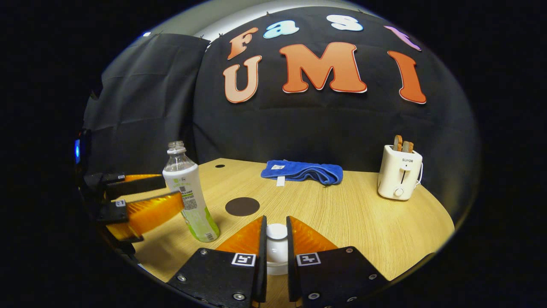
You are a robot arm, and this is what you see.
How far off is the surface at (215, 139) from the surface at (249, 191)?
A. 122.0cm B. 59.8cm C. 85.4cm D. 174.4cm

B

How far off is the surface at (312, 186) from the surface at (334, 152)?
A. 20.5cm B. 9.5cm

A

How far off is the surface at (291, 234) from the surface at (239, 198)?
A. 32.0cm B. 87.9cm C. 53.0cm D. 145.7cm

A

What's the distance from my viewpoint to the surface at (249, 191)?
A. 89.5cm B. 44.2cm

B

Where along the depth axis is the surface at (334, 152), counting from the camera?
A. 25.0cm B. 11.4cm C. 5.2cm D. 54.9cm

D

